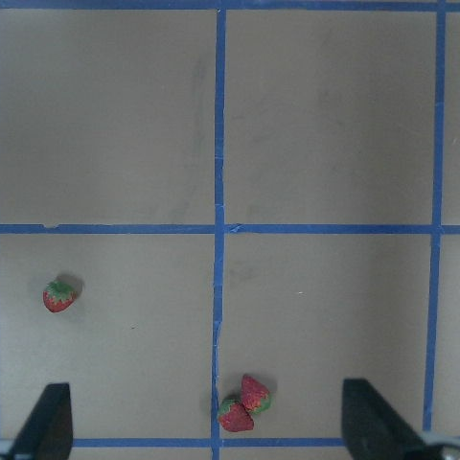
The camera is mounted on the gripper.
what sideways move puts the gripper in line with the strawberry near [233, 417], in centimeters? right: 5.1 centimeters
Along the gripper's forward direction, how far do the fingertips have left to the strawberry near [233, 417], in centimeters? 29.1 centimeters
